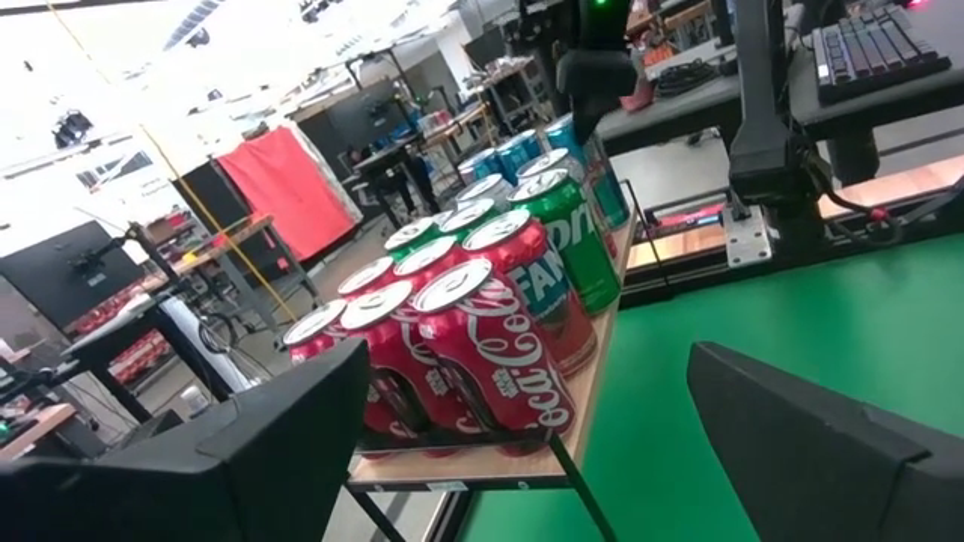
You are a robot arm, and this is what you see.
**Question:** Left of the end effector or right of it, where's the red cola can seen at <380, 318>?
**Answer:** Left.

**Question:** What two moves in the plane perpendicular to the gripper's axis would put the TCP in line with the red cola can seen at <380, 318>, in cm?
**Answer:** Left: 7.8 centimetres / down: 7.6 centimetres.

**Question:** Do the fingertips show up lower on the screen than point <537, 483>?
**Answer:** No.

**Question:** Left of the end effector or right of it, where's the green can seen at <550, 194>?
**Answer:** Right.

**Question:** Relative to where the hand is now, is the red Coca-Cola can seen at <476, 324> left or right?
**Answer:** Left.

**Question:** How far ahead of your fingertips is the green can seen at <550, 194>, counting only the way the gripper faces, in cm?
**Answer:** 28.2 centimetres.

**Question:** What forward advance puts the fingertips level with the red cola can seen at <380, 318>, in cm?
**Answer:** 18.5 centimetres.

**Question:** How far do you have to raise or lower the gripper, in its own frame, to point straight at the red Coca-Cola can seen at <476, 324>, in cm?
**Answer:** Down: 6.4 centimetres.

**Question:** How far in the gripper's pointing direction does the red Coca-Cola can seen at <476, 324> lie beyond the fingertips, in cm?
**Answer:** 15.2 centimetres.

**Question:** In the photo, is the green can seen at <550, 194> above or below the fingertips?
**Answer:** Above.

